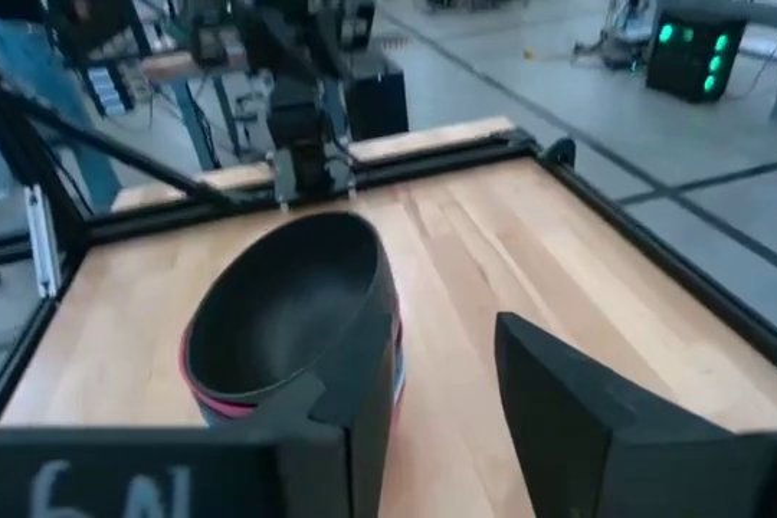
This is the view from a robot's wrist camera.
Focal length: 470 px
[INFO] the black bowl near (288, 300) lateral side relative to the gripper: left
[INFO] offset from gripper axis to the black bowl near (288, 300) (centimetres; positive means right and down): [-10.1, 10.3]
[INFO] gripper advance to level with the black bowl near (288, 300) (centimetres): 23.0
